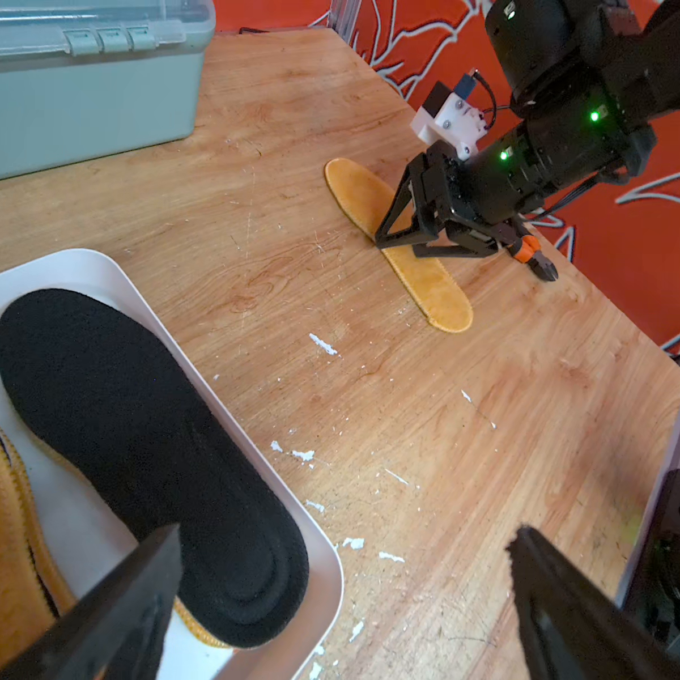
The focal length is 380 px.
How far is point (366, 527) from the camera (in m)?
0.264
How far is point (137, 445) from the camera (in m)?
0.217
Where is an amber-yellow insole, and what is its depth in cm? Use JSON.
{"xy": [362, 194], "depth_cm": 43.0}
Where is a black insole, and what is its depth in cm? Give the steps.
Location: (102, 392)
Edge pixels: (19, 298), (294, 613)
Span in the image = sqrt((294 - 19)^2 + (613 - 298)^2) = 418 px
Actual span: about 23.6 cm
Depth = focal length * actual span / span in the image = 380 * 23.6 / 418 = 21.5 cm
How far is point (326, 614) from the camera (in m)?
0.206
